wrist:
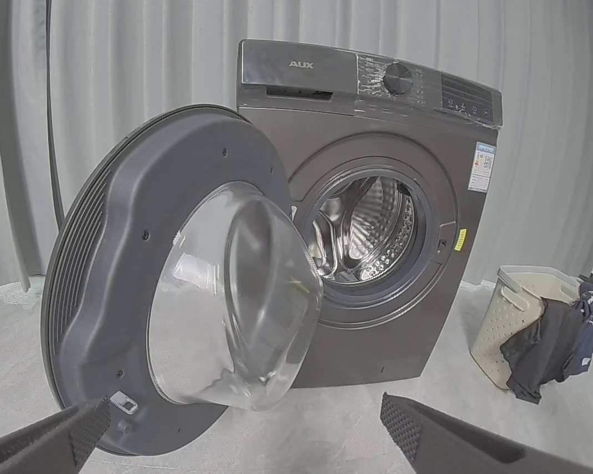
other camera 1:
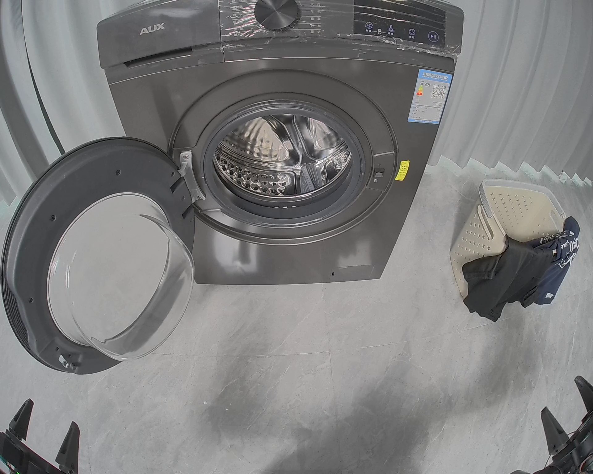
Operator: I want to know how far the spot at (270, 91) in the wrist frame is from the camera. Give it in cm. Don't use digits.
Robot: forty-nine centimetres
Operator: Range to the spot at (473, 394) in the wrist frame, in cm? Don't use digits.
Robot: eighty-one centimetres
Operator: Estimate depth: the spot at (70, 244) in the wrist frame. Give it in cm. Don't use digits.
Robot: seventeen centimetres
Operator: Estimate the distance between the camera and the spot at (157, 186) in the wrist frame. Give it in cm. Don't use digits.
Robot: twenty-one centimetres
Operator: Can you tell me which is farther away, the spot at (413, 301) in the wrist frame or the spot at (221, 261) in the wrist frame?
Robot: the spot at (413, 301) in the wrist frame
